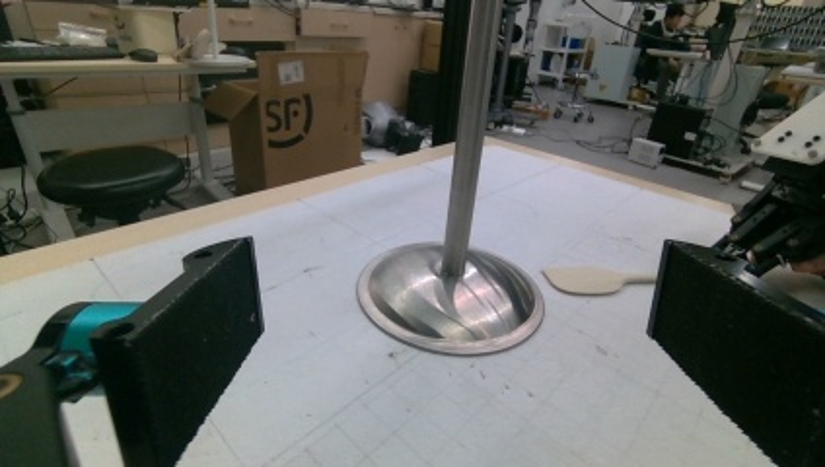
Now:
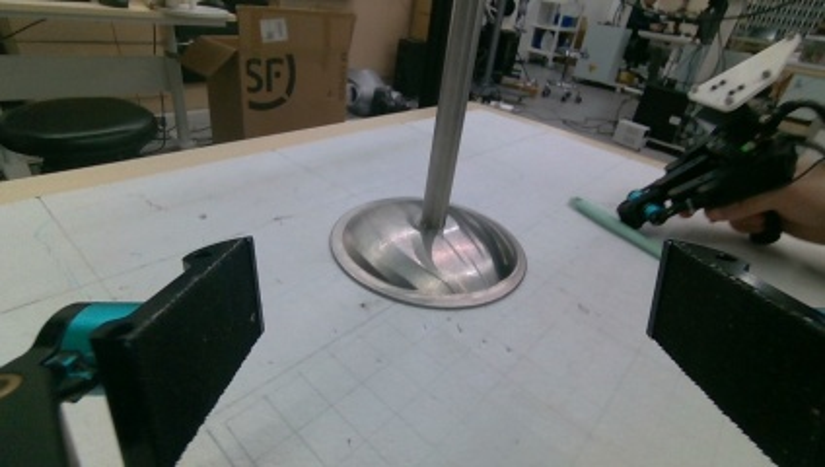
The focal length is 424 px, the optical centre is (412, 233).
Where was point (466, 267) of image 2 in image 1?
[487, 312]
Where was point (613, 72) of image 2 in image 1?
[625, 90]
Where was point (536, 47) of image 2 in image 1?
[545, 70]
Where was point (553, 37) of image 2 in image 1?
[562, 59]
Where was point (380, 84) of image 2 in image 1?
[393, 115]
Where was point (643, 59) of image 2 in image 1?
[653, 75]
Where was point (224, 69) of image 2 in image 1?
[245, 111]
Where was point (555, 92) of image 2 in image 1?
[567, 113]
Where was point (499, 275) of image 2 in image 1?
[518, 319]
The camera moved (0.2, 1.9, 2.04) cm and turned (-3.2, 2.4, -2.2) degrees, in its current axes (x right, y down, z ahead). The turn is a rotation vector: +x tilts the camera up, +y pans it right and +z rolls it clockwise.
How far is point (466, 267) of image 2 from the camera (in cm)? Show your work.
Same point in image 1: (487, 312)
Lens distortion: small
Without the rotation = (487, 312) rotated by (3.2, -2.4, 2.2) degrees = (466, 290)
Shift in y = 290 − 267 = 23 px
Pixels from centre = 290 − 233 = 57 px
Depth = (focal length × move down − pixels from centre × move ahead) ÷ shift = (424 × 1.9 − 57 × 2.04) ÷ 23 = (805.6 − 116.28) ÷ 23 = 689.32 ÷ 23 = 30.0 cm
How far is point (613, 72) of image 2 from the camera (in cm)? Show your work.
Same point in image 1: (625, 90)
Lens distortion: small
Without the rotation = (625, 90) rotated by (3.2, -2.4, 2.2) degrees = (613, 74)
Shift in y = 74 − 72 = 2 px, too small to triangulate
Depth by eye ≈ 412.1 cm
